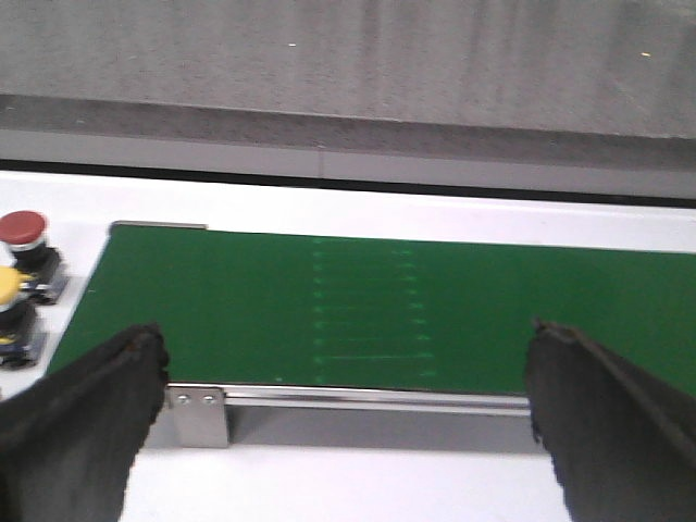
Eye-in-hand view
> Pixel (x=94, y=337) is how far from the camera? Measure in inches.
13.9 inches.
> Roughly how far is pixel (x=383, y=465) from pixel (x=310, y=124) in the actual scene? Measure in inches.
~13.5 inches
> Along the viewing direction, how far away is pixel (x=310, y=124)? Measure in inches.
Its depth is about 22.2 inches.
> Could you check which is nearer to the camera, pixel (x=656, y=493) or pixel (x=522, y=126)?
pixel (x=656, y=493)
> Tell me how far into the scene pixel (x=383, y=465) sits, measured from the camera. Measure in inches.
Looks like 14.6 inches.
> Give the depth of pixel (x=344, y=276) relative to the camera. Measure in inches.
Pixel (x=344, y=276) sits about 16.3 inches away.
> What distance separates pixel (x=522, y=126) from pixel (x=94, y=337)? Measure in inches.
Straight line: 18.0 inches.
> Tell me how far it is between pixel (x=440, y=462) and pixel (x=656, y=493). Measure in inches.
It's about 13.2 inches.
